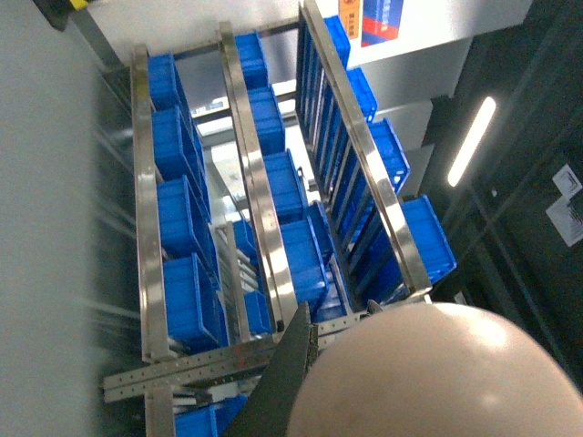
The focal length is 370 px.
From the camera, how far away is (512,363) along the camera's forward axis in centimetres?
6.4

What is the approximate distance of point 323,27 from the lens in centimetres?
222.8

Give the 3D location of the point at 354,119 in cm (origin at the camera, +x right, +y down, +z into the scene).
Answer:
(28.1, -55.0, 188.2)

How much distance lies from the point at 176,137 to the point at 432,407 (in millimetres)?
2112

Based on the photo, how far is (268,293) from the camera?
5.069ft

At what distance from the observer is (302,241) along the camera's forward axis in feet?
5.477

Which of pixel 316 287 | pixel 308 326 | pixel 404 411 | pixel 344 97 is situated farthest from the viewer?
pixel 344 97

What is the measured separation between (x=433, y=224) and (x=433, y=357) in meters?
1.659

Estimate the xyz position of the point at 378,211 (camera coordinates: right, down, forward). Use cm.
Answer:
(35.7, -6.7, 167.2)

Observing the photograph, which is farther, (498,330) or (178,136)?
(178,136)

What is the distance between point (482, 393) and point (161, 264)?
5.569 ft

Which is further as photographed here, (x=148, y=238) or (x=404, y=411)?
(x=148, y=238)

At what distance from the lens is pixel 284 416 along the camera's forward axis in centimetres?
7.2

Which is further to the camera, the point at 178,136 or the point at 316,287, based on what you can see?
the point at 178,136

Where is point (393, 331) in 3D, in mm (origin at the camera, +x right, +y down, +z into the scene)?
(19, 22, 75)

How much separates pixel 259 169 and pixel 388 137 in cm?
69.1

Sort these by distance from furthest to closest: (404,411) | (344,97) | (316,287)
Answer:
(344,97) → (316,287) → (404,411)

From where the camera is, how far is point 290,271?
62.83 inches

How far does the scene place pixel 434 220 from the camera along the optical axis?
5.371 ft

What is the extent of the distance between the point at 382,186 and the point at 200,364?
1.131 meters

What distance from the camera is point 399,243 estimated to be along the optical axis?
5.102 feet

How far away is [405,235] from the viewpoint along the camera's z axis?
1573mm
